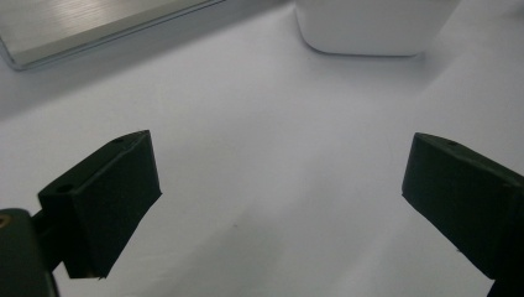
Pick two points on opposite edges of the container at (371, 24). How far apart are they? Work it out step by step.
True size ≈ 11.0 cm
Edges: (299, 27), (441, 27)
Size in pixels = 441 − 299 = 142 px
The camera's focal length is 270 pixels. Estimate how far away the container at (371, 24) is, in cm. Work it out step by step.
Depth = focal length × true size ÷ size in pixels = 270 × 11.0 ÷ 142 = 20.9 cm
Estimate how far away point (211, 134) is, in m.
0.18
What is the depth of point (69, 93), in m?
0.19
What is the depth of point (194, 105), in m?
0.19
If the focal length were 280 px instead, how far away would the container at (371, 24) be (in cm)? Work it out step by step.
Depth = focal length × true size ÷ size in pixels = 280 × 11.0 ÷ 142 = 21.7 cm
